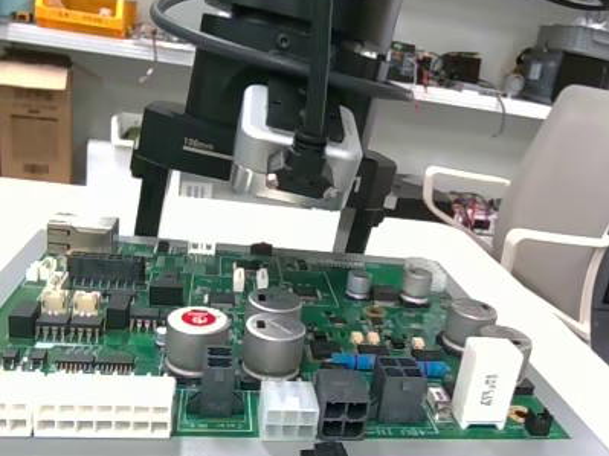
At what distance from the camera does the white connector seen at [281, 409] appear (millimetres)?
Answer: 150
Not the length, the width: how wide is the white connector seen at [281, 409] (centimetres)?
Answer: 1.5
